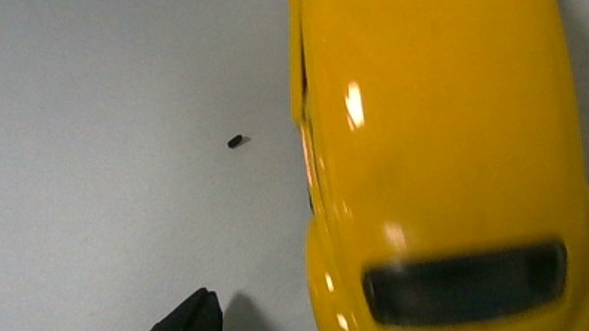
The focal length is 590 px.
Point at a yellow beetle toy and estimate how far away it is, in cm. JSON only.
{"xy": [436, 110], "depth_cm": 7.6}
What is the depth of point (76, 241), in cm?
10.9
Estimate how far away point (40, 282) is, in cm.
10.8
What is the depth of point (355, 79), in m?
0.08
